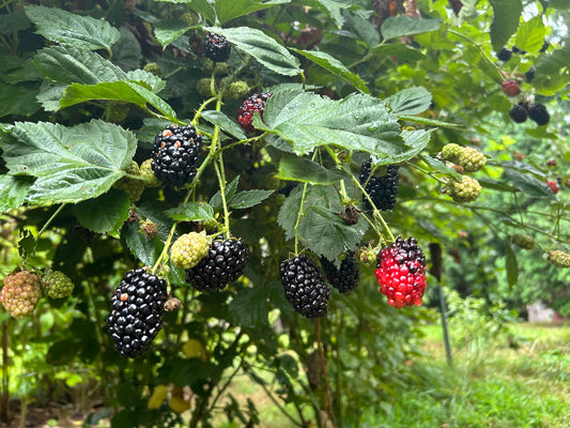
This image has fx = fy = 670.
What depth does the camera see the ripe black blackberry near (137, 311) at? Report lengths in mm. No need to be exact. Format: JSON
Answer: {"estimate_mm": 250}
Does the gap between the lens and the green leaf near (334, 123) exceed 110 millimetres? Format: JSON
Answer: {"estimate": true}
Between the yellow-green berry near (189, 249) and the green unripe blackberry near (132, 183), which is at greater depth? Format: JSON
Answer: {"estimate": "green unripe blackberry"}
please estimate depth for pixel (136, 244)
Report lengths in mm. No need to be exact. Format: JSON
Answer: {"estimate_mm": 280}
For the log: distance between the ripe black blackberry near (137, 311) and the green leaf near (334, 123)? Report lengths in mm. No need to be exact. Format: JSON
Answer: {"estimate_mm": 102}
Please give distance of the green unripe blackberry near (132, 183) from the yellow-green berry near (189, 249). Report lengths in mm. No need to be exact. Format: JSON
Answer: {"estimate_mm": 56}
